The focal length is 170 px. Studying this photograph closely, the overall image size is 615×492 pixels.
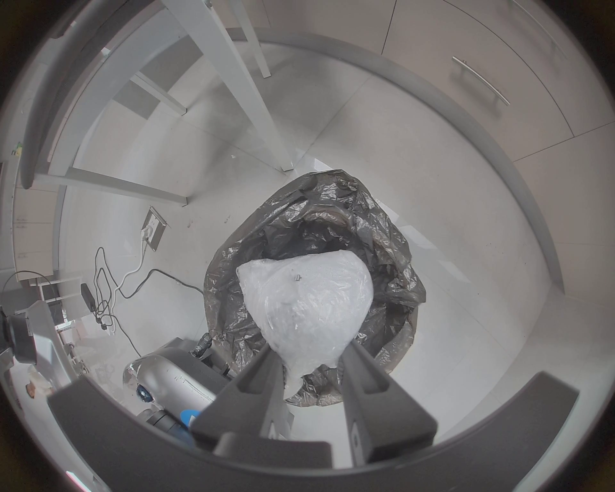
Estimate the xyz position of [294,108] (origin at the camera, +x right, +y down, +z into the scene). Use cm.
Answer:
(-3.6, -39.3, 38.4)

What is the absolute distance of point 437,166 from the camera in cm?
35.6

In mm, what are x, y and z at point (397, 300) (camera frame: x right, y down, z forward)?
(88, 51, 144)

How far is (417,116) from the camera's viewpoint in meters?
0.352

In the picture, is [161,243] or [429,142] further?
[161,243]

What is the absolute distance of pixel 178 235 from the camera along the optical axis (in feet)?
1.421

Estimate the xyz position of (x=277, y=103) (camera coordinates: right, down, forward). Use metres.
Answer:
(-0.089, -0.421, 0.388)

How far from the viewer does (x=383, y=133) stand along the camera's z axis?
36.7 centimetres

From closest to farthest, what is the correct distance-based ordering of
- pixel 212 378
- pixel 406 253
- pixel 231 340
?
pixel 406 253 → pixel 231 340 → pixel 212 378

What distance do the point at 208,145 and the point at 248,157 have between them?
160 millimetres

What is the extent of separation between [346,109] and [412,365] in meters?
0.778

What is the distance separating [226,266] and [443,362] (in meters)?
0.673

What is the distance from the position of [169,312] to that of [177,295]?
0.097 meters

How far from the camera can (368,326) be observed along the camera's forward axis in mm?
190

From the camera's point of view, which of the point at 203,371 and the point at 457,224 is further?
the point at 457,224

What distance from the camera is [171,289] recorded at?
447 mm

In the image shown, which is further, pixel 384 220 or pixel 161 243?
pixel 161 243

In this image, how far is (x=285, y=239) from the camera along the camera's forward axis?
0.170 meters

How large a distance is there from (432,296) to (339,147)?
46.6cm

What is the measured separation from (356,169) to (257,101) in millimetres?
284

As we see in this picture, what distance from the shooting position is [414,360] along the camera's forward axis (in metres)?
0.385

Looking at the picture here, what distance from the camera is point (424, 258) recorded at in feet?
1.220

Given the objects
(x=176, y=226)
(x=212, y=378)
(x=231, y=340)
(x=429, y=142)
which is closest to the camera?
(x=231, y=340)
